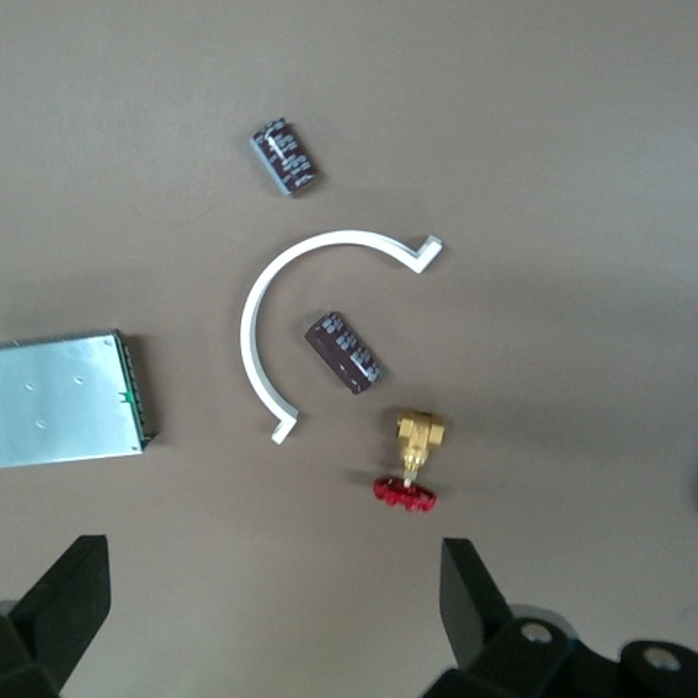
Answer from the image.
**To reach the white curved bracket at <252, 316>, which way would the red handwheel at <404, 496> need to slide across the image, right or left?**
left

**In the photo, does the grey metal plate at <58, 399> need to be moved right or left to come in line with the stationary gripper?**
right

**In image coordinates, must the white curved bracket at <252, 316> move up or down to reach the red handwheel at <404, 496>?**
down

